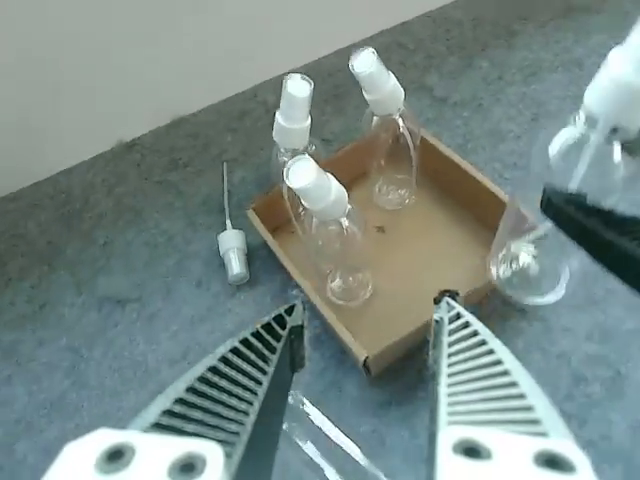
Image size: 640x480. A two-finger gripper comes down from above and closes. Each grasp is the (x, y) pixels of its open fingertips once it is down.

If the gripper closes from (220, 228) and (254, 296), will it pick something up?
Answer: Yes

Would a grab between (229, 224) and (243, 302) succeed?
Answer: Yes

